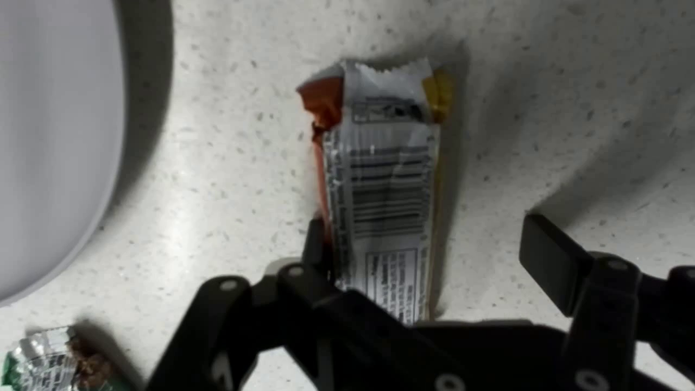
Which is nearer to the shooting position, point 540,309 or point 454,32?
point 454,32

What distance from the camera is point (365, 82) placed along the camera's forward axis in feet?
0.394

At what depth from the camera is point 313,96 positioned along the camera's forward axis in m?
0.119

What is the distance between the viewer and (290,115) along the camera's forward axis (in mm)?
138

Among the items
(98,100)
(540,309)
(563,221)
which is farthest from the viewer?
(540,309)

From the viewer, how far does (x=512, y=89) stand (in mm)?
132

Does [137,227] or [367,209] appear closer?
[367,209]

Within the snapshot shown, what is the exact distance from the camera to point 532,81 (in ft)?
0.430

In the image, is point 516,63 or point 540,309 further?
point 540,309

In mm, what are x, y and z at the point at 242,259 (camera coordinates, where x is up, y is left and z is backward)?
(-30, 47, -170)

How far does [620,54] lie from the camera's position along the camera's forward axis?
0.416 feet

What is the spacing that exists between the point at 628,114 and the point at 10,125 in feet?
0.695

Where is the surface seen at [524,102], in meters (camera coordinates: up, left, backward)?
(0.030, -0.059, -0.135)

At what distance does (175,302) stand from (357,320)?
0.424 ft

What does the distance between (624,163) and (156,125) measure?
6.67 inches

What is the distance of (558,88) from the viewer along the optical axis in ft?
0.434

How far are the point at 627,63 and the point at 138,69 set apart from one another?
0.522 feet

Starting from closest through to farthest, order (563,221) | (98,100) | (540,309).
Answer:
(98,100)
(563,221)
(540,309)

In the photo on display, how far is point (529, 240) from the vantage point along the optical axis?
150 millimetres

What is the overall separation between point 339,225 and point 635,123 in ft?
0.356

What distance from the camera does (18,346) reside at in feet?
0.623

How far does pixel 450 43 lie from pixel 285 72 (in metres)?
0.054

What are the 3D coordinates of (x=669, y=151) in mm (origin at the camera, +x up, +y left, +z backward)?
(14, -115, -143)
